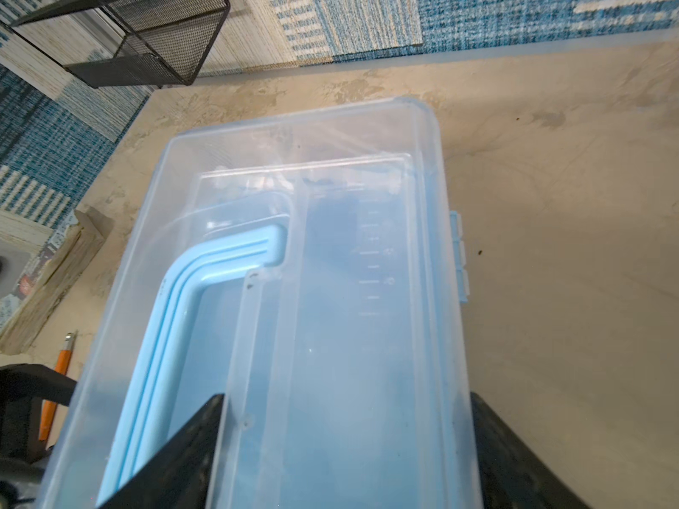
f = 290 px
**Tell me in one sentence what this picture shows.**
A translucent plastic case with a light blue handle is seen close up above a beige surface, with a black mesh holder, an orange pencil-like object and a blue and white patterned backdrop around it.

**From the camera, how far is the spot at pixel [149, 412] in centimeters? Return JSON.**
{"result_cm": 12.2}

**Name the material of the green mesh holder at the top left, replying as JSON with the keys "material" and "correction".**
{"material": "it looks like metal mesh", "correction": "the mesh holder is black, not green"}

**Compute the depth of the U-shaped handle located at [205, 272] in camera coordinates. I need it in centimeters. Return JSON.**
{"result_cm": 13.0}

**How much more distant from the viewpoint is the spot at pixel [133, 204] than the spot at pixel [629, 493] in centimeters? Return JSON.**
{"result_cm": 33.0}

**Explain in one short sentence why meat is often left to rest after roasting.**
Resting lets the juices settle back into the meat so it stays moist when cut.

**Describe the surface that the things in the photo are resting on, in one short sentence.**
They are resting on a smooth beige surface with some mottled, worn-looking patches.

